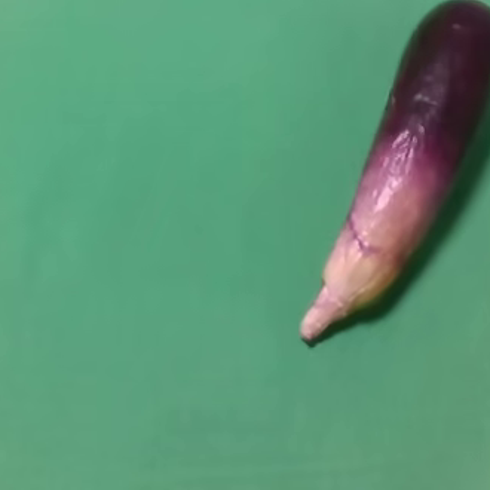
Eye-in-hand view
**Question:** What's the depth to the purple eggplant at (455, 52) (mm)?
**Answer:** 375

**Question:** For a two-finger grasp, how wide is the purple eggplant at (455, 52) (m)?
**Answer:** 0.033

